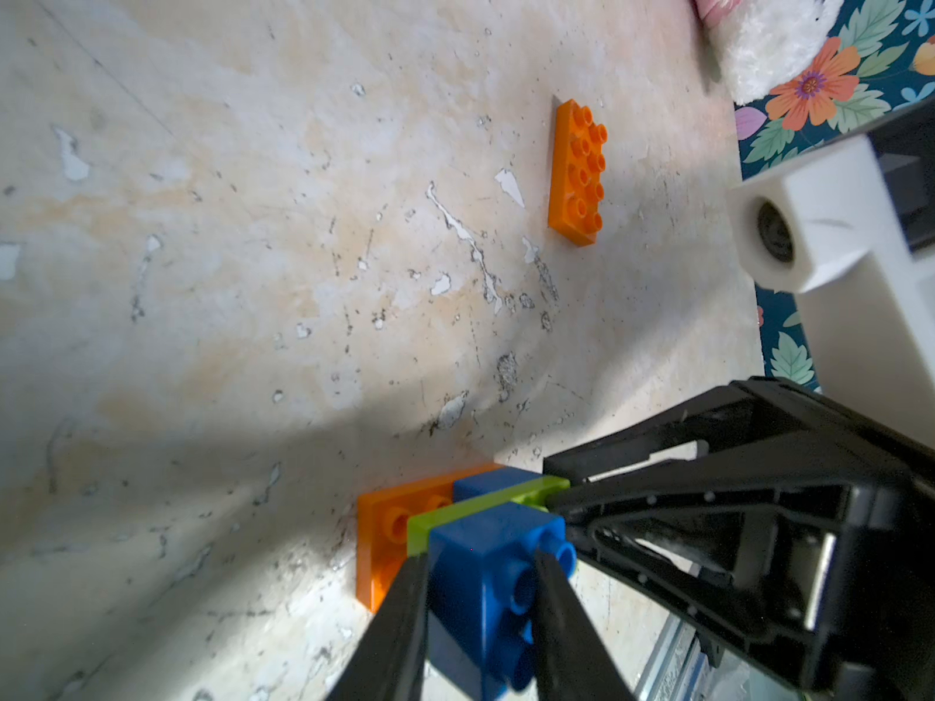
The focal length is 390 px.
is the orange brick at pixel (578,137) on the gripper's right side Yes.
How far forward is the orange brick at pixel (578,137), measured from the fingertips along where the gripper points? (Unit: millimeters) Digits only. 138
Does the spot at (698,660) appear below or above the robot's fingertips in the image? Below.
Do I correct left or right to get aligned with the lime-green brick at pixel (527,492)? right
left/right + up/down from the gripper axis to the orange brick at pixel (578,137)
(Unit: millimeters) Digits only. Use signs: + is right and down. [44, -90]
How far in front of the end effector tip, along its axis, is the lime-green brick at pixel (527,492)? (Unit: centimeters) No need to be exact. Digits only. 2
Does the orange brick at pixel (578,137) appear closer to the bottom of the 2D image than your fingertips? No.
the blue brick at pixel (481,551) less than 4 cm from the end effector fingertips Yes.
